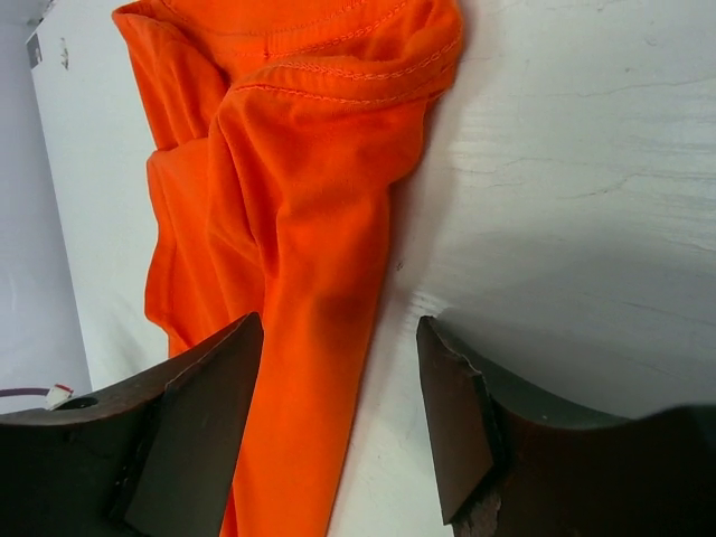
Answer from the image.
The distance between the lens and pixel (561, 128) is 104 millimeters.
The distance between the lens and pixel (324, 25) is 152 millimeters.
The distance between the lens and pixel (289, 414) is 196 millimeters.
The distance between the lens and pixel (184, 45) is 214 millimeters.
